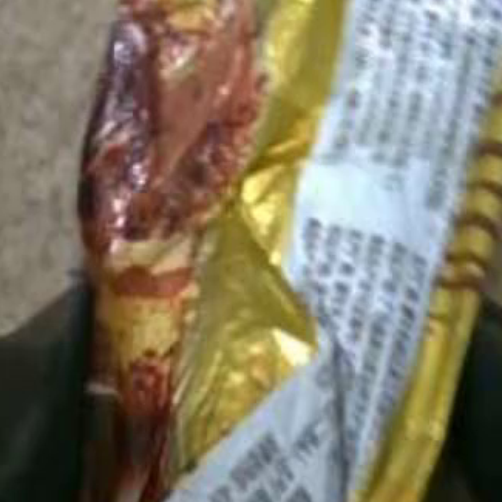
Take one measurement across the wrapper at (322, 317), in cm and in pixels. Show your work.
Real size ≈ 6.2 cm
Edges: (85, 256), (465, 354)
Size in pixels = √((465 − 85)² + (354 − 256)²) = 392 px
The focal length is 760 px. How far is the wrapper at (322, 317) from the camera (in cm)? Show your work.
Depth = focal length × real size ÷ size in pixels = 760 × 6.2 ÷ 392 = 12.0 cm
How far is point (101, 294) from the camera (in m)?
0.121
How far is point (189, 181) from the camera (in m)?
0.122
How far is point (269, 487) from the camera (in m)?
0.113
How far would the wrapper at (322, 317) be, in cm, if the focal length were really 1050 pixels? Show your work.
Depth = focal length × real size ÷ size in pixels = 1050 × 6.2 ÷ 392 = 16.6 cm
